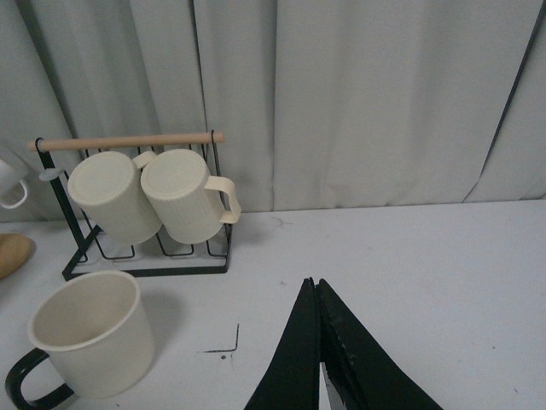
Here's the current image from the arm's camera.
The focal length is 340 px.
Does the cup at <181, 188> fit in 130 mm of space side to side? yes
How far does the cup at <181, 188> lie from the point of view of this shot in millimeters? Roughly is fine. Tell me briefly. Maybe 362 mm.
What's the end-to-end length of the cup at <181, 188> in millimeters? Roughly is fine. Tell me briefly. Roughly 115 mm.
